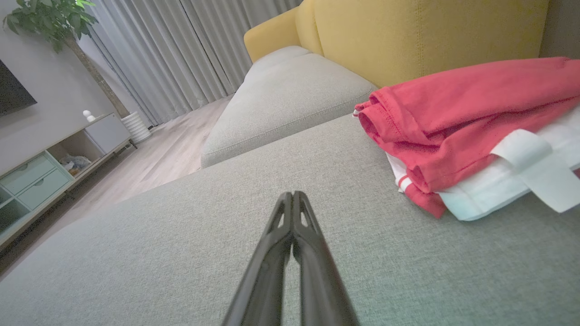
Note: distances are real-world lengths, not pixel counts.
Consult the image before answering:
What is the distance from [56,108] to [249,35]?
2.22m

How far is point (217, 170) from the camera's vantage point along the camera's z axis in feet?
1.30

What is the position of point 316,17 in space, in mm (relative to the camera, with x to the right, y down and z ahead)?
(149, -923, 1242)

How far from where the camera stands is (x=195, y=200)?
0.32m

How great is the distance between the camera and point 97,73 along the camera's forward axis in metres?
2.58

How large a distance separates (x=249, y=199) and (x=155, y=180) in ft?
5.28

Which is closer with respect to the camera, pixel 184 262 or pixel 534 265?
pixel 534 265

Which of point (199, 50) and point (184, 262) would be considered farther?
point (199, 50)

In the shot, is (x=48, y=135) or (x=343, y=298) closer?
(x=343, y=298)

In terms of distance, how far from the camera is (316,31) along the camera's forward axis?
1399 mm

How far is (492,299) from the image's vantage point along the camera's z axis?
12.1 cm

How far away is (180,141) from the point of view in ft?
7.29

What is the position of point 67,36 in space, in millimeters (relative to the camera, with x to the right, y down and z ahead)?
(-2485, -1614, 2325)

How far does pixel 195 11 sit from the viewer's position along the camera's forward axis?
2.88 meters

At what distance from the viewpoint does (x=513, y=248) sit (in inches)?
5.30

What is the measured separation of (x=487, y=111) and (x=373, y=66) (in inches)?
22.85

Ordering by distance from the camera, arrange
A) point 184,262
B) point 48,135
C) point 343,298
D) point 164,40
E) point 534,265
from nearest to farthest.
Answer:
point 343,298 → point 534,265 → point 184,262 → point 48,135 → point 164,40

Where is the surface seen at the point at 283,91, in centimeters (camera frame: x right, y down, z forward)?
(-2.1, -29.2, 72.3)

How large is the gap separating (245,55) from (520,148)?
3.64 meters

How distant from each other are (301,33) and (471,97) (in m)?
2.20

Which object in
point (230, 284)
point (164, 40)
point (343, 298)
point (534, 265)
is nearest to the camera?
point (343, 298)

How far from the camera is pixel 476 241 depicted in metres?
0.14

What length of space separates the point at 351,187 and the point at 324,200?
3.0 cm
